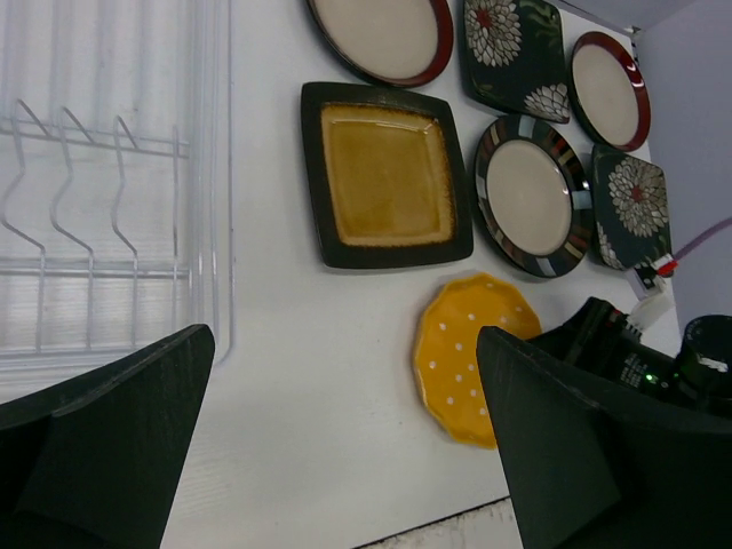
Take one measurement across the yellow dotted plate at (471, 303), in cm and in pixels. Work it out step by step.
Real size ≈ 18.2 cm
Edges: (442, 424), (498, 281)
Apparent size = √((498 - 442)² + (424 - 281)²) = 154 px
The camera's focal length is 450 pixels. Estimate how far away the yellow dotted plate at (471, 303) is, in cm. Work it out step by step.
Depth = focal length × real size / apparent size = 450 × 18.2 / 154 = 53.2 cm
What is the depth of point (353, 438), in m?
0.439
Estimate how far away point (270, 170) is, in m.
0.439
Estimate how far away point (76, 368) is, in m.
0.341
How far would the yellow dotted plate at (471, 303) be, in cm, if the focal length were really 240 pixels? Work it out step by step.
Depth = focal length × real size / apparent size = 240 × 18.2 / 154 = 28.4 cm
